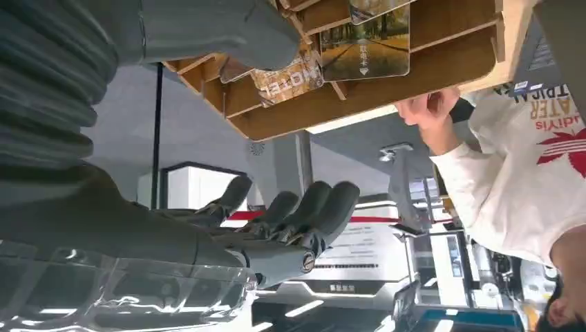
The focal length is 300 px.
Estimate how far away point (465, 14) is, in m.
0.18
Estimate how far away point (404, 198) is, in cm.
308.1
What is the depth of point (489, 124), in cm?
74.8
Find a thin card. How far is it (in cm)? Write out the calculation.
Position in the image: (365, 48)
Opposite edges: (321, 47), (409, 40)
Apparent size = sqrt((409 - 321)**2 + (47 - 40)**2) = 88 px
Actual size ~ 5.7 cm
Depth = focal length * actual size / apparent size = 300 * 5.7 / 88 = 19.4 cm
